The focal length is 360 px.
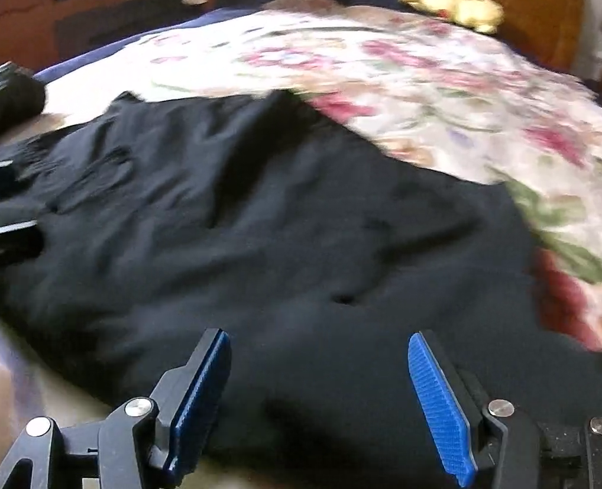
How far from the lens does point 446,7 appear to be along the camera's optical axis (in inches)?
47.45

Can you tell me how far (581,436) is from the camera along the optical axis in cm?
6.0

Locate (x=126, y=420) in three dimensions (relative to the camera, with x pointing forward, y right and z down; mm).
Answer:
(68, -39, 39)

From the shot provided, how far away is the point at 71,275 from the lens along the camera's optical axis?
0.21 meters

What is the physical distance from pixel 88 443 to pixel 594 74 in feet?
6.88

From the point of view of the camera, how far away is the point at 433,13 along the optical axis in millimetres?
1230

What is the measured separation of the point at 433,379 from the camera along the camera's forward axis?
0.289 ft

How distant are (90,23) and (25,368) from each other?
139.9 cm

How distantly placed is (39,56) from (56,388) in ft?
4.10

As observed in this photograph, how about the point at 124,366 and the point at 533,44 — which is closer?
the point at 124,366

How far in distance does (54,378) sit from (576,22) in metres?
2.05

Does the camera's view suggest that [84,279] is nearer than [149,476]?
No

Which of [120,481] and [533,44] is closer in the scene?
[120,481]

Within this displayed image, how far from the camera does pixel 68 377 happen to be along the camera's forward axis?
18.8 centimetres

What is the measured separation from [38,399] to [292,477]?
170mm

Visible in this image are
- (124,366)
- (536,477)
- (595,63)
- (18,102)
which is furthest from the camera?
(595,63)

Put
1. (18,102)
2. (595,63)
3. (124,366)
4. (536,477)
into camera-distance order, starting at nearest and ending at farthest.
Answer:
1. (536,477)
2. (124,366)
3. (18,102)
4. (595,63)

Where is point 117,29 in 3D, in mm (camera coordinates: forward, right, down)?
(1187, -768, -881)

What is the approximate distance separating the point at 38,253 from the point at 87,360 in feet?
0.33

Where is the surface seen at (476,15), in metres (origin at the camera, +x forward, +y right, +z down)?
(1.178, 0.720, -0.960)

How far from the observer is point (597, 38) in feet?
3.71

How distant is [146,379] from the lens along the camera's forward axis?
17.6 cm

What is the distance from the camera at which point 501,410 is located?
2.72 inches
